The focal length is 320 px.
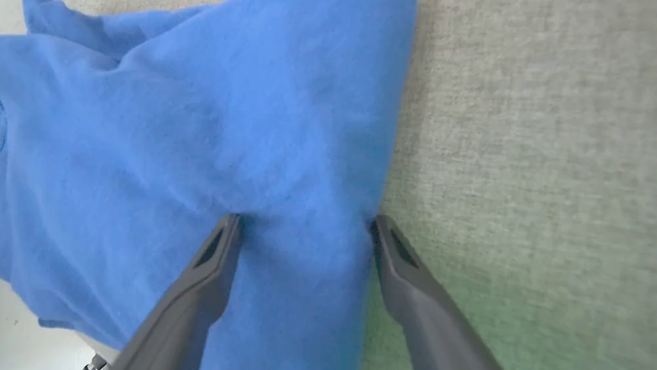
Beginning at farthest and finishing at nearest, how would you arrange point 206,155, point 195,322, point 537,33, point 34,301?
point 34,301 > point 206,155 > point 537,33 > point 195,322

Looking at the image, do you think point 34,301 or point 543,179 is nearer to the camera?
point 543,179

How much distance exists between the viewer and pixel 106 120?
120mm

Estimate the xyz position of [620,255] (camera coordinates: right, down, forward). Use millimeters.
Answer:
(70, 17, 80)

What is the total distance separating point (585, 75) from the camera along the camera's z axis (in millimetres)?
85

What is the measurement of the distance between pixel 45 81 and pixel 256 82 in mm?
113

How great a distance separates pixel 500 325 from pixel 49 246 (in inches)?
7.17

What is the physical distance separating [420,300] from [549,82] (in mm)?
68

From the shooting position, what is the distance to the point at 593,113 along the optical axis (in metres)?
0.084

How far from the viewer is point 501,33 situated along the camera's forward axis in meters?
0.095

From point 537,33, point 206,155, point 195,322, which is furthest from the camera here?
point 206,155

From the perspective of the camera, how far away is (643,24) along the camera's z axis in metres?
0.081

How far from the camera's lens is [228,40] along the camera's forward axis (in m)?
0.111

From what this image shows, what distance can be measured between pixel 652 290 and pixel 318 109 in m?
0.093

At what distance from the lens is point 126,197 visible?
0.398ft

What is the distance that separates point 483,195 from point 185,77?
0.365ft

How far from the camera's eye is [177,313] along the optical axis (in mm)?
67

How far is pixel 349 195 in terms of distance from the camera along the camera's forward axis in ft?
0.308

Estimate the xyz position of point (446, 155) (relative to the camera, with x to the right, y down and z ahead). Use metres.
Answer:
(0.035, -0.009, 0.098)

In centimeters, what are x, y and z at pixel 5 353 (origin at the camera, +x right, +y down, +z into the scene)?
(-107.0, 56.3, 96.1)

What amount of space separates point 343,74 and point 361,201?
0.038 m

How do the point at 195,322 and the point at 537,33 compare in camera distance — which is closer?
the point at 195,322

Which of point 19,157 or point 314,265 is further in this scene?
point 19,157
